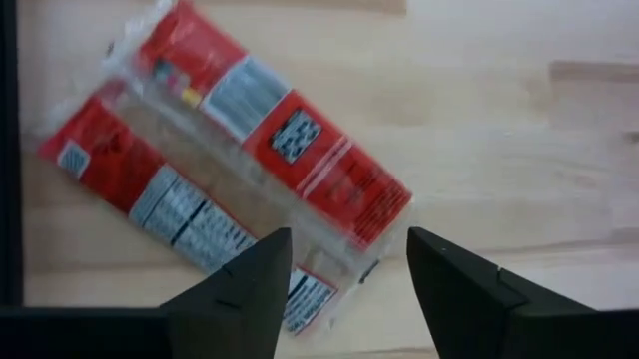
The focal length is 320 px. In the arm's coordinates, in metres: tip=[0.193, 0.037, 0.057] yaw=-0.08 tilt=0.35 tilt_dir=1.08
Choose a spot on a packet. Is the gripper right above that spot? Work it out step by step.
Packet: at (222, 171)
Going straight down, the gripper lands at: (326, 216)
Gap right in the picture ≈ -0.052 m
Gap up in the picture ≈ 0.023 m
Picture right, in the arm's axes = (cos(yaw), sin(yaw)) = (cos(-0.08), sin(-0.08)) = (0.997, -0.080)
Picture up, in the arm's axes = (-sin(yaw), cos(yaw)) = (0.080, 0.997)
Move = gap right × picture right + gap up × picture up = -0.052 × (0.997, -0.080) + 0.023 × (0.080, 0.997) = (-0.050, 0.027) m
Goal = tip + move = (0.193, 0.037) + (-0.050, 0.027) = (0.143, 0.064) m
Length of the move = √((-0.050)² + 0.027²) = 0.057 m
Lined up (within 0.02 m)? 0.057 ≥ 0.02, so no
